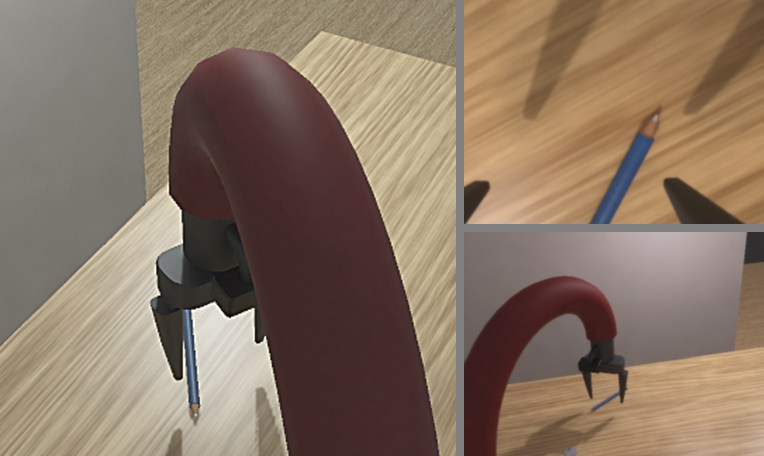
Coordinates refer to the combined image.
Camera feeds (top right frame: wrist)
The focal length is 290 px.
sideways offset the pen located at column 603, row 216 vs gripper Right by 13 millimetres.
find the forward offset of the pen located at column 603, row 216 from the fingertips along the gripper's axis ~20 millimetres.
